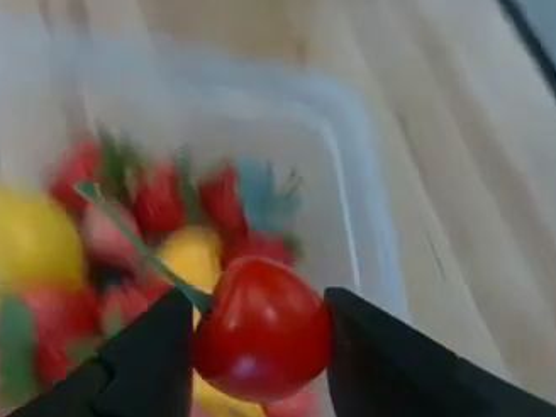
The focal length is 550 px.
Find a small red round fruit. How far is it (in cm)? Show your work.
Pixel: (261, 326)
Endpoints: (211, 308), (328, 362)
Size in pixels = sqrt((328 - 211)^2 + (362 - 308)^2) = 129 px
Real size: about 2.3 cm
Depth = focal length * real size / size in pixels = 550 * 2.3 / 129 = 9.8 cm
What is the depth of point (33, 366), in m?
0.197
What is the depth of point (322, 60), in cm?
34.6
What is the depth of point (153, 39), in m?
0.319
